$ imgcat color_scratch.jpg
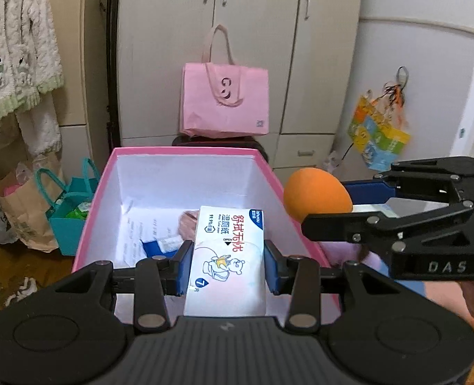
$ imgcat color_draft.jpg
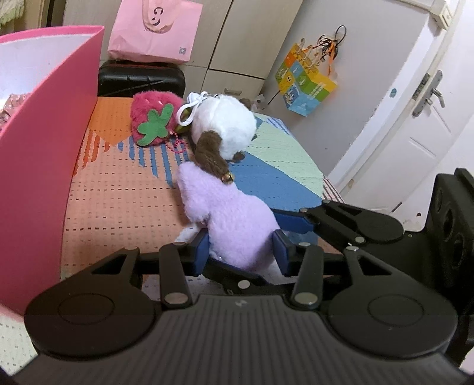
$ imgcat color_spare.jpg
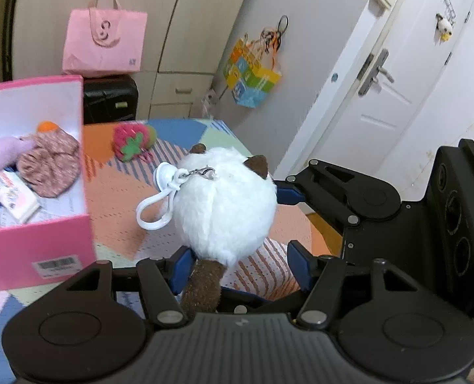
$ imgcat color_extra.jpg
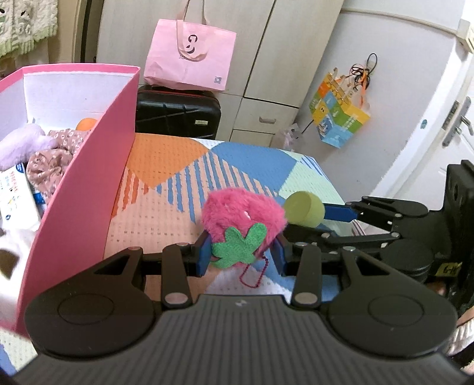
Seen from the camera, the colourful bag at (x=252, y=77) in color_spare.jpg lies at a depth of 87.7 centimeters.
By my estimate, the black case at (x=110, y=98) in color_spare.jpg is 77.5 centimeters from the camera.
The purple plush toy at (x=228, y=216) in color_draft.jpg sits 15.1 centimeters from the camera.
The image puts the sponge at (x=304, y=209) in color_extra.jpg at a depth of 21.1 centimeters.
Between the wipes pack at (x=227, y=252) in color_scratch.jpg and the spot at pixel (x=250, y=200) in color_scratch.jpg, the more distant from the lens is the spot at pixel (x=250, y=200) in color_scratch.jpg.
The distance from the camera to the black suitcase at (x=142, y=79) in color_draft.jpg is 65.4 centimeters.
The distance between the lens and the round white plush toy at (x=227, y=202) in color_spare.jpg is 14.0 centimeters.
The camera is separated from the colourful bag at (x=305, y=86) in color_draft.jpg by 72.9 centimeters.
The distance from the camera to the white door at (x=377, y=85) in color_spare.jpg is 82.1 centimeters.
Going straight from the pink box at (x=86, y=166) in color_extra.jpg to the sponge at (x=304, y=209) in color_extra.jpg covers 18.9 centimeters.
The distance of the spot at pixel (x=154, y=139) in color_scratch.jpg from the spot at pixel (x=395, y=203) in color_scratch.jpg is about 103.7 centimeters.
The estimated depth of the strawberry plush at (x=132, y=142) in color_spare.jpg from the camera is 34.9 centimeters.
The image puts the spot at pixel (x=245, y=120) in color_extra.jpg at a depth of 112.2 centimeters.
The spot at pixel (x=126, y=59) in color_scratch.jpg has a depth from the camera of 79.0 centimeters.
